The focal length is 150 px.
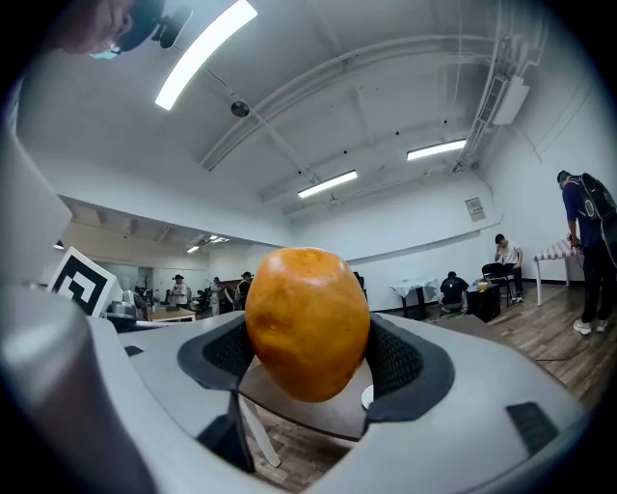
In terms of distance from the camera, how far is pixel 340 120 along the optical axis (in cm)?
210.4

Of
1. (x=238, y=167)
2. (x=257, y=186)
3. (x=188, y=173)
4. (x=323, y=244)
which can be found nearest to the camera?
(x=188, y=173)

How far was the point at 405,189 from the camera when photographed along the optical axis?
344.0cm

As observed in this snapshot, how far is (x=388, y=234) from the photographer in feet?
11.695

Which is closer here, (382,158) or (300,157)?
(300,157)

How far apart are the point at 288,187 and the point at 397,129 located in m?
2.843

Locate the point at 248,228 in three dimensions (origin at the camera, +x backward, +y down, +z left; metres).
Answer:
(-3.367, -0.334, 1.466)

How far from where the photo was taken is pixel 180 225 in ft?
6.634

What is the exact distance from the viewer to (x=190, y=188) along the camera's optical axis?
221.8 cm

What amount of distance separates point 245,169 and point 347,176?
2255 millimetres

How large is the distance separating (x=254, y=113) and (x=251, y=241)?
2.725 m

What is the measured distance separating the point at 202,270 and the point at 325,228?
7.044 metres

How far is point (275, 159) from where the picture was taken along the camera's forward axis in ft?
9.388

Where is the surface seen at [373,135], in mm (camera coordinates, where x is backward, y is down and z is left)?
(-2400, -2119, -1283)

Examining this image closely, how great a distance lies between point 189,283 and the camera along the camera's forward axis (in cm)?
613.5

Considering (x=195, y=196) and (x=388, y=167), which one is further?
(x=388, y=167)

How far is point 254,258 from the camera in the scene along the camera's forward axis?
5.800 meters

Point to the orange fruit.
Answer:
(307, 324)
